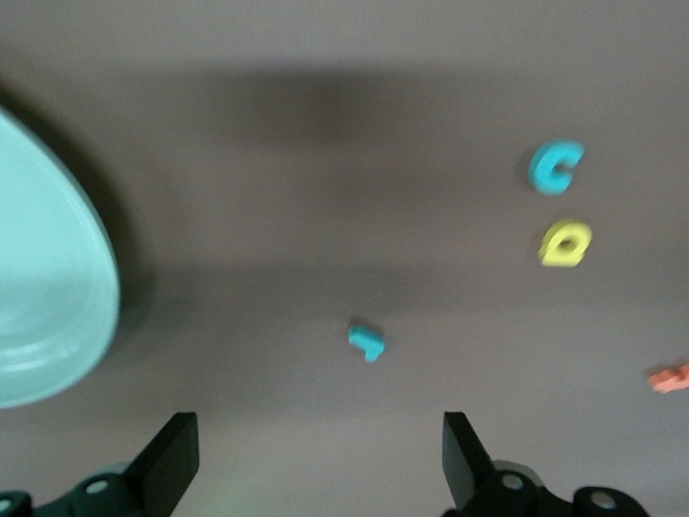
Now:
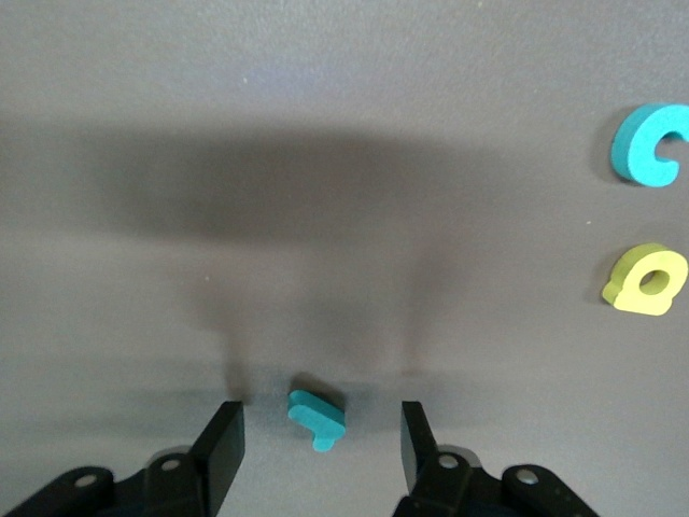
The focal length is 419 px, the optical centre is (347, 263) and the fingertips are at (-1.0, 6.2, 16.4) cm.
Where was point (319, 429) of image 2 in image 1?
[368, 348]
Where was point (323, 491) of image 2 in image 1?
[375, 386]
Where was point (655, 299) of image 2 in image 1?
[570, 256]
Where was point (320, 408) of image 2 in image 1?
[368, 336]
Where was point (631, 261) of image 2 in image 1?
[550, 234]
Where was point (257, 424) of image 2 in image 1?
[330, 347]
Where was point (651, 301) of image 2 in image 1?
[568, 257]
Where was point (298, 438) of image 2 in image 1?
[356, 354]
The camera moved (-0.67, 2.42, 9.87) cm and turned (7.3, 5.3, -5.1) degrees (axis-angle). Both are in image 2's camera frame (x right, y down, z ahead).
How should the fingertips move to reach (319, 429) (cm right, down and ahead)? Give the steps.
In image 1: (368, 348)
Lens distortion: small
Corrected for the turn = (368, 348) rotated by (-7.3, -5.3, 5.1) degrees = (319, 405)
Shift in y = 405 − 429 = -24 px
Pixels from centre = 405 − 263 = 142 px
Depth = (focal length × move down − pixels from centre × move ahead) / shift = (419 × 2.42 − 142 × 9.87) / (-24) = (1013.98 − 1401.54) / (-24) = -387.56 / (-24) = 16.1 cm
Right of the camera = (x − centre x) × depth / focal length = (319 − 347) × 16.1 / 419 = -1.1 cm
Down from the camera = (y − centre y) × depth / focal length = (429 − 263) × 16.1 / 419 = 6.4 cm
Offset = (right, down, depth) − fingertips = (-1.1, 6.4, 16.1) − (-1.0, 6.2, 16.4) = (-0.1, 0.2, -0.3) cm
Would closing now pinch that exact spot? yes
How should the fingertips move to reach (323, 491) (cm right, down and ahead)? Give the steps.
In image 1: (375, 386)
Lens distortion: small
Corrected for the turn = (375, 386) rotated by (-7.3, -5.3, 5.1) degrees = (323, 447)
Shift in y = 447 − 491 = -44 px
Pixels from centre = 447 − 263 = 184 px
Depth = (focal length × move down − pixels from centre × move ahead) / shift = (419 × 2.42 − 184 × 9.87) / (-44) = (1013.98 − 1816.08) / (-44) = -802.1 / (-44) = 18.2 cm
Right of the camera = (x − centre x) × depth / focal length = (323 − 347) × 18.2 / 419 = -1.0 cm
Down from the camera = (y − centre y) × depth / focal length = (491 − 263) × 18.2 / 419 = 9.9 cm
Offset = (right, down, depth) − fingertips = (-1.0, 9.9, 18.2) − (-1.0, 6.2, 16.4) = (0.0, 3.7, 1.8) cm
Would closing now pinch that exact spot? no
